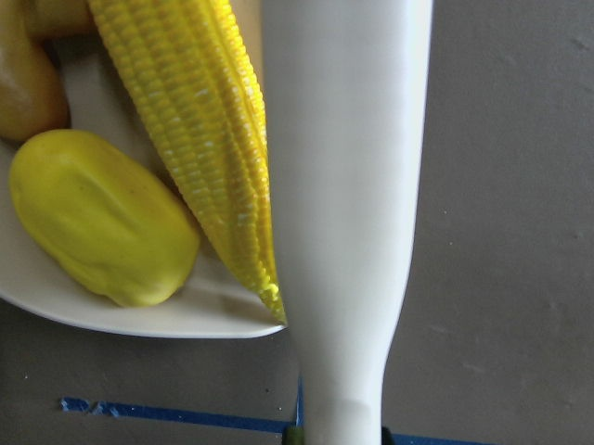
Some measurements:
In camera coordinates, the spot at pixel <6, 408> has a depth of 289 mm.
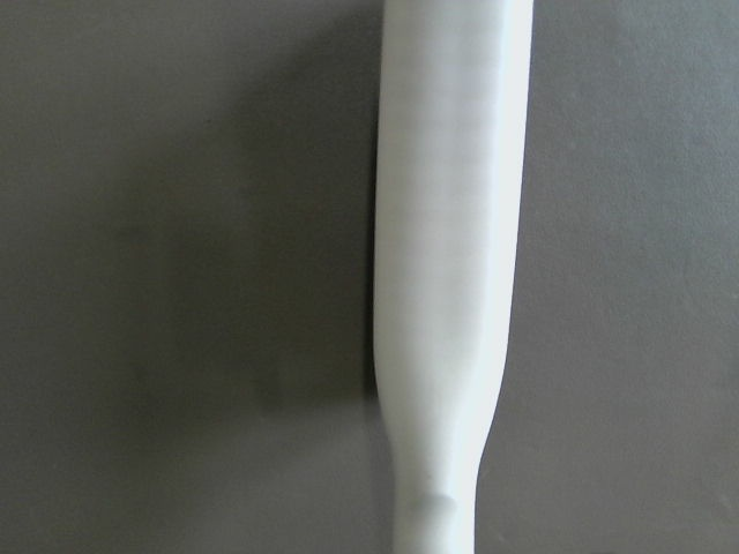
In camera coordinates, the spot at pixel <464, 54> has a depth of 144 mm.
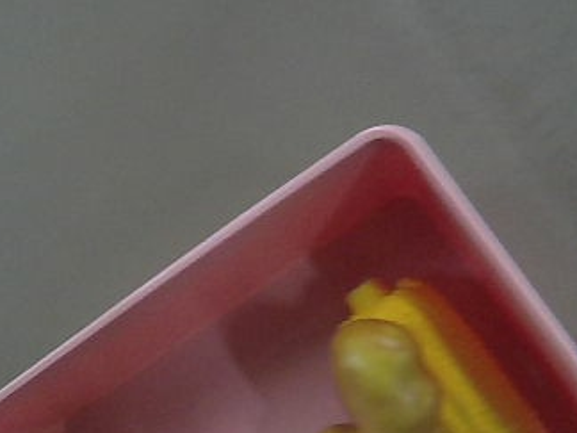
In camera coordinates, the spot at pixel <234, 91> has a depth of 423 mm.
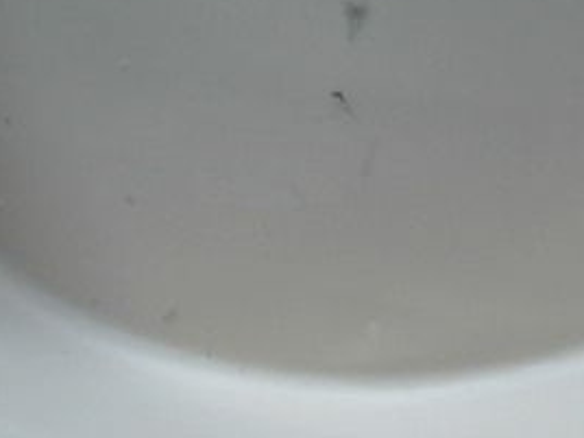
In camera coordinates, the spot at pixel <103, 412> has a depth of 185 mm.
